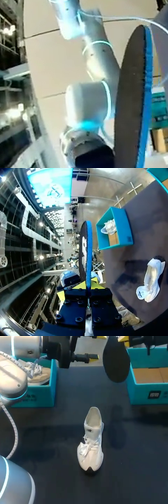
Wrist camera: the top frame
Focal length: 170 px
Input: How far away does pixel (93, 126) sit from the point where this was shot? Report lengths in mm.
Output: 367
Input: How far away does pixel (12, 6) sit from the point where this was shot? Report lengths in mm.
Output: 6253
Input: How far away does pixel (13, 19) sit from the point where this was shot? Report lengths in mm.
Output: 6729
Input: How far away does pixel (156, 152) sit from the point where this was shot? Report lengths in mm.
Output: 1727
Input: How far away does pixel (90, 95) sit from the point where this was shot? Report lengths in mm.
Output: 379
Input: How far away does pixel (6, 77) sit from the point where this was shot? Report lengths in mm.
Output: 6053
